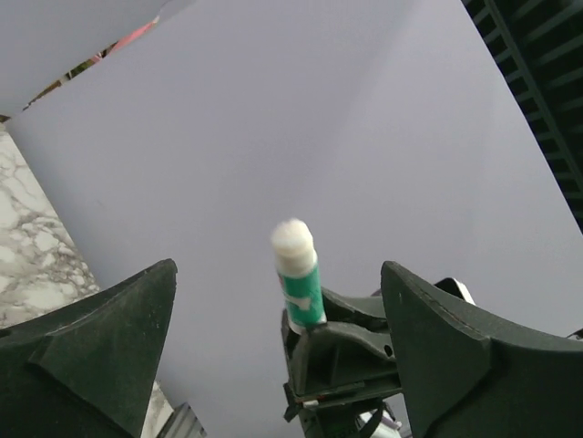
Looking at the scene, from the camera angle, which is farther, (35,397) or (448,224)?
(448,224)

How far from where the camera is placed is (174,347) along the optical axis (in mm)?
802

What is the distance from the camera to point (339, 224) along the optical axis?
758 millimetres

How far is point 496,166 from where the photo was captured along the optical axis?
0.723 m

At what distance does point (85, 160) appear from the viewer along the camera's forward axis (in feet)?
2.558

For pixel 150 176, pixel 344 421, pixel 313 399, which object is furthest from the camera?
pixel 150 176

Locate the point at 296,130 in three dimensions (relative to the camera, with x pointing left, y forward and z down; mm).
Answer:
(-4, 744, -194)

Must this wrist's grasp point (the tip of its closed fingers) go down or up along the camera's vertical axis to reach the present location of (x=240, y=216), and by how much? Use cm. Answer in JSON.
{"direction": "up", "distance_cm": 3.3}

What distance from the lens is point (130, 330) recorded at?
0.106 m

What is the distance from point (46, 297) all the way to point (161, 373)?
309 mm

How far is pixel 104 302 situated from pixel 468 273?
0.781m

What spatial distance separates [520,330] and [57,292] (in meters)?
0.751

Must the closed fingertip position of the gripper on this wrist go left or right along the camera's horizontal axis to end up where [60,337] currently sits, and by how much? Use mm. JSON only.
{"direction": "left", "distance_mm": 43}

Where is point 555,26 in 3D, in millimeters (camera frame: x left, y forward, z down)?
(-1452, 1971, -1093)

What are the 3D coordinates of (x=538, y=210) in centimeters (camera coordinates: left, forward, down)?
(-50.2, 72.7, -2.7)

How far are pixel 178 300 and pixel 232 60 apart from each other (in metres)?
0.528

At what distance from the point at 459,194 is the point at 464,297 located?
0.514 metres

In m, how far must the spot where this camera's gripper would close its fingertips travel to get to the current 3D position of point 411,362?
0.062

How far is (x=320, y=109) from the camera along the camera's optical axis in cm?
73.7

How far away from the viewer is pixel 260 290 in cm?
78.1

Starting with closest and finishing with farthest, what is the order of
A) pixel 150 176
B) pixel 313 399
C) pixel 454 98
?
pixel 313 399, pixel 454 98, pixel 150 176

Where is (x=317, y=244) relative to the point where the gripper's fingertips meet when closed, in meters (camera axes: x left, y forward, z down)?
(-0.056, 0.616, 0.025)

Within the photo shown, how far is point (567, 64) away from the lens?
6.650 feet

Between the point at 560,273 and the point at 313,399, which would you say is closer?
the point at 313,399

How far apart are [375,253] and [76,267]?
620 millimetres

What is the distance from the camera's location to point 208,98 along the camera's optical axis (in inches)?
29.57
